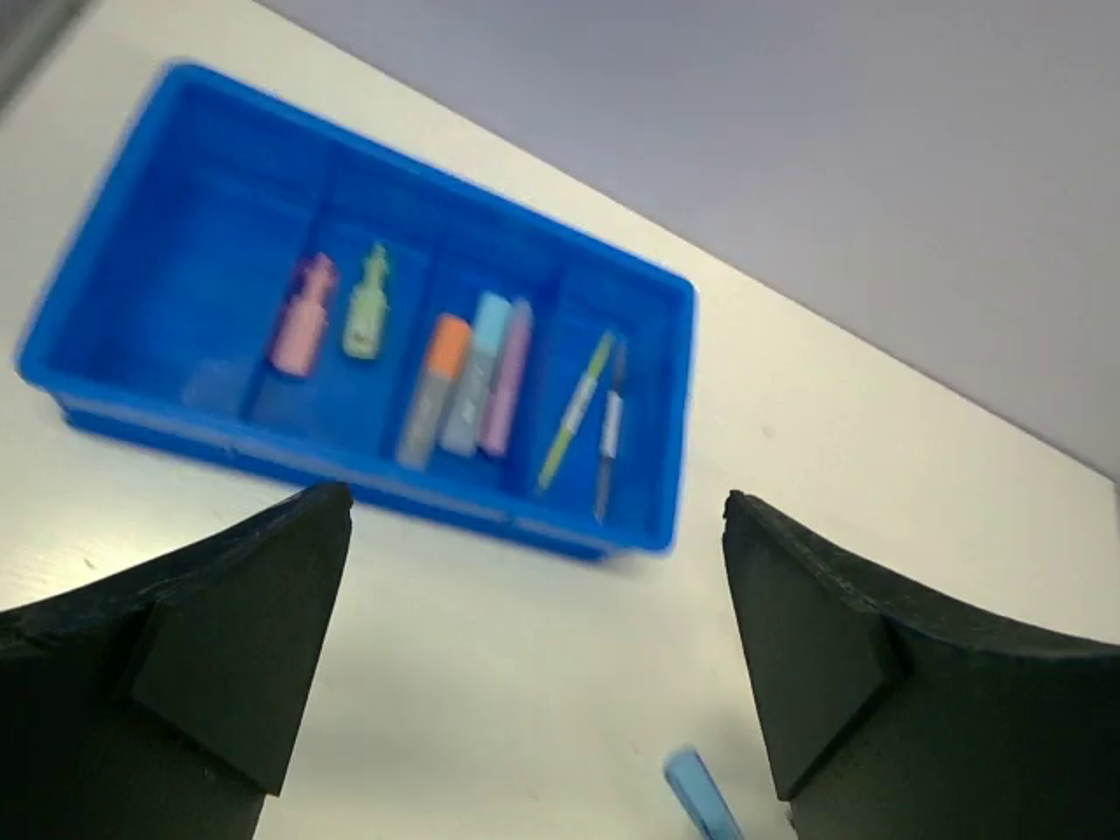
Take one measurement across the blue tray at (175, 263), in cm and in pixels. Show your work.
Physical size ≈ 34.6 cm
Edge pixels: (83, 222), (679, 482)
Apparent size = √((679 - 83)² + (482 - 222)²) = 650 px
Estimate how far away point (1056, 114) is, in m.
0.431
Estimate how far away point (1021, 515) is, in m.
0.709
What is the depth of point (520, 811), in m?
0.413
